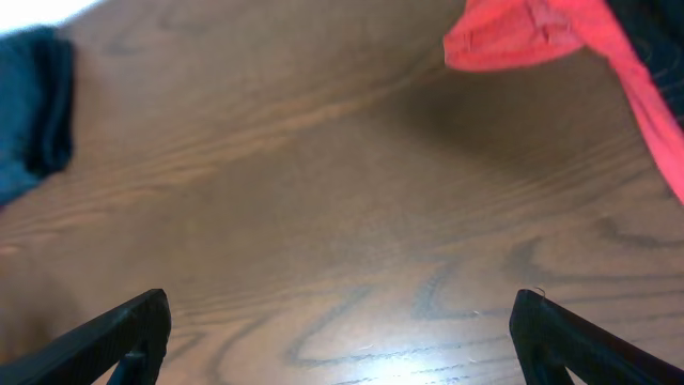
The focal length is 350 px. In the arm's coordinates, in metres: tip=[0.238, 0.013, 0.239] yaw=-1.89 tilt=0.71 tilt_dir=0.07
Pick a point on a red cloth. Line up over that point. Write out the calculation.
Red cloth: at (509, 33)
Spot straight below the gripper: (421, 283)
Offset right in the picture ≈ 0.095 m
Offset up in the picture ≈ 0.237 m
Picture right, in the arm's axes = (cos(yaw), sin(yaw)) = (cos(-1.89), sin(-1.89)) = (-0.314, -0.949)
Picture up, in the arm's axes = (-sin(yaw), cos(yaw)) = (0.949, -0.314)
Move = offset right × picture right + offset up × picture up = 0.095 × (-0.314, -0.949) + 0.237 × (0.949, -0.314) = (0.195, -0.165) m
Target = tip + move = (0.238, 0.013) + (0.195, -0.165) = (0.433, -0.152) m
Length of the move = √(0.195² + (-0.165)²) = 0.255 m
Lined up already (within 0.02 m)? 0.255 ≥ 0.02, so no
